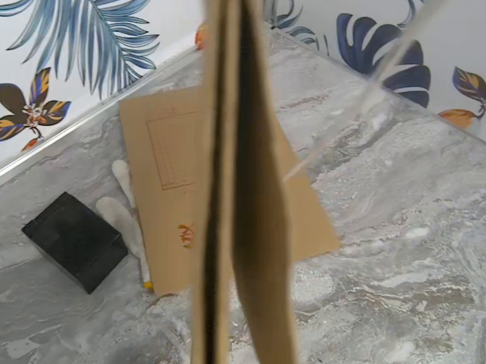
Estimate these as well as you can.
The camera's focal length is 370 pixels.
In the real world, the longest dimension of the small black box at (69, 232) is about 4.3 inches.
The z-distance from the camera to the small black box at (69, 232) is 17.2 inches.
